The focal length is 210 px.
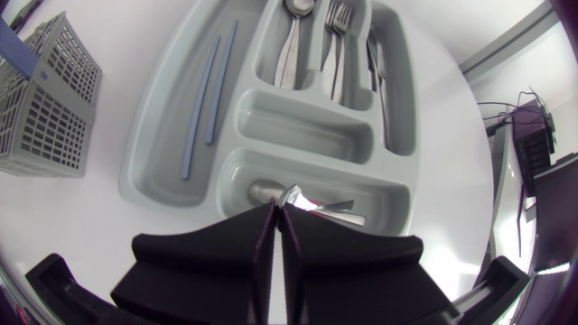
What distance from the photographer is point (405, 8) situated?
368mm

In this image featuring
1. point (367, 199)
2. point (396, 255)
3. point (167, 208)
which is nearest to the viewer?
point (396, 255)

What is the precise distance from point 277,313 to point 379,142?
0.663ft

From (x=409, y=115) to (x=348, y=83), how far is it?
0.279ft

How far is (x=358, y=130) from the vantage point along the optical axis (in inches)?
7.57

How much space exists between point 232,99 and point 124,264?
203 millimetres

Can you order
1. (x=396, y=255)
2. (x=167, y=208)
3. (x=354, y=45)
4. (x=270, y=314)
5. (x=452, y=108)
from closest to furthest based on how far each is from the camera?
(x=396, y=255), (x=167, y=208), (x=270, y=314), (x=354, y=45), (x=452, y=108)

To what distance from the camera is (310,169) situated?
0.178 metres

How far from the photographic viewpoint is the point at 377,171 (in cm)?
17.7

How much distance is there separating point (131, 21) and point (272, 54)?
0.786 feet

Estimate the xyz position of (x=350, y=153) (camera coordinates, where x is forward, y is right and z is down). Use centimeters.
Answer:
(20.4, 7.2, 0.2)

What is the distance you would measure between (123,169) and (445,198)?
414 millimetres

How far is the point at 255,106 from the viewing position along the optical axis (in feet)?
0.602

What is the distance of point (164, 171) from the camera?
175mm

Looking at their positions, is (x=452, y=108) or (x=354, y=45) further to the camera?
(x=452, y=108)

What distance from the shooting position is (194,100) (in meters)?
0.197

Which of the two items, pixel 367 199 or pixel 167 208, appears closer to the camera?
pixel 167 208

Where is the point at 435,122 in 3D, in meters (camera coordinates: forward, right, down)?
(0.274, 0.263, -0.051)

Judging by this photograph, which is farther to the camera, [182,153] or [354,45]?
[354,45]

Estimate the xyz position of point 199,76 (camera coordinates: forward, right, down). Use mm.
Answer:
(204, -90, -84)

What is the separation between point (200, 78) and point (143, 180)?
0.400ft

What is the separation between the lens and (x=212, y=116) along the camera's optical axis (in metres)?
0.193

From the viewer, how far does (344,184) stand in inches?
8.11
